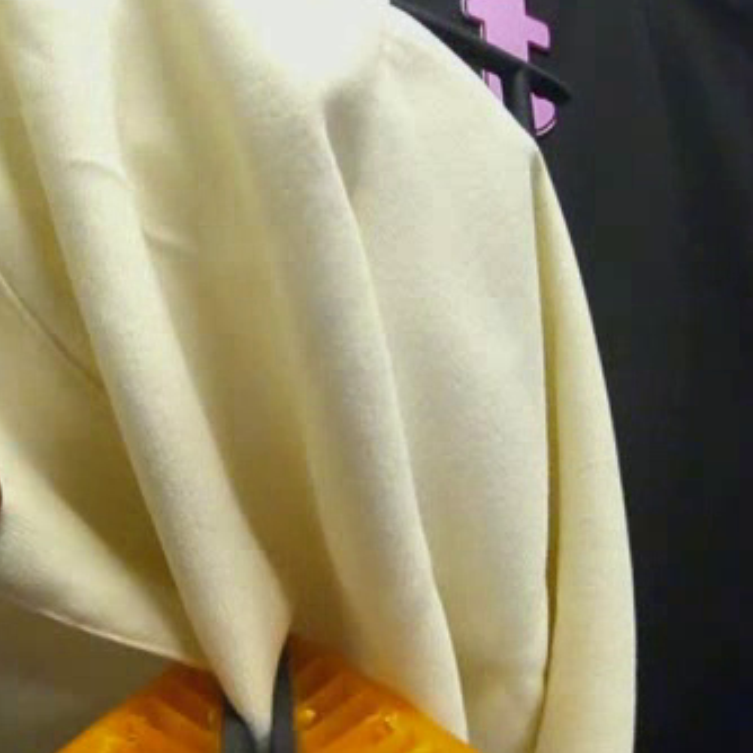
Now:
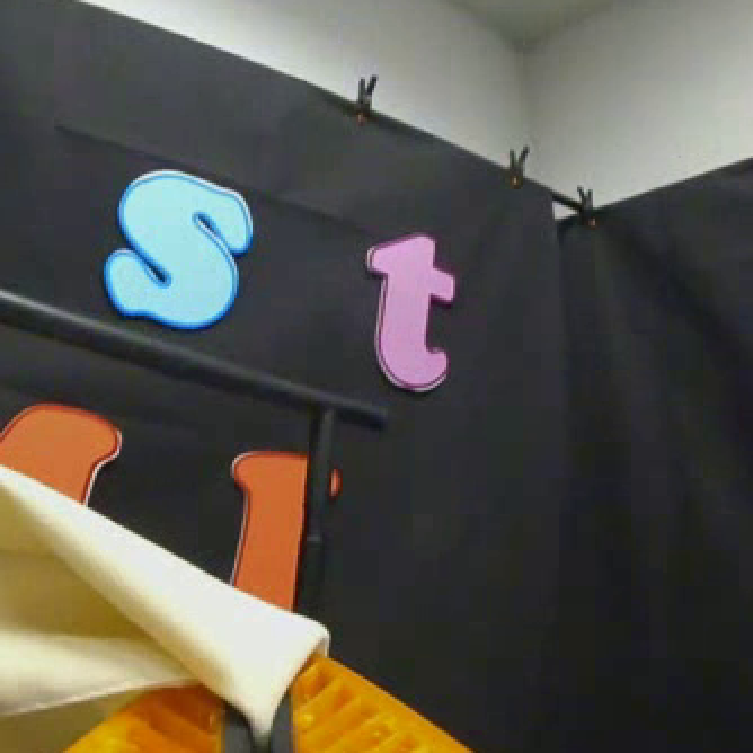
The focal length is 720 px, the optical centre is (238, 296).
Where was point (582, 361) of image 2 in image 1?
[684, 115]
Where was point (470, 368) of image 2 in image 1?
[576, 115]
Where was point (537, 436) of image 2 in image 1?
[653, 189]
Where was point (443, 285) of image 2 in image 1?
[538, 32]
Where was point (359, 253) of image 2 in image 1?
[452, 1]
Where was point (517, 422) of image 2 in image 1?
[633, 174]
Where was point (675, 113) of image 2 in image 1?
out of view
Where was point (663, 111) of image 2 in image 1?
out of view
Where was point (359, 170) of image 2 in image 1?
out of view
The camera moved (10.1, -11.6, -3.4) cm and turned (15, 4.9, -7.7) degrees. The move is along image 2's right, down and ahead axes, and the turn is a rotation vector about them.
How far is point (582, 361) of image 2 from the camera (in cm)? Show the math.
Match in image 1: (684, 115)
Lens distortion: too large to triangulate
Depth by eye ≈ 136.7 cm
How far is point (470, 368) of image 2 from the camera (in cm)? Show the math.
Match in image 1: (576, 115)
Lens distortion: too large to triangulate
Depth by eye ≈ 124.4 cm
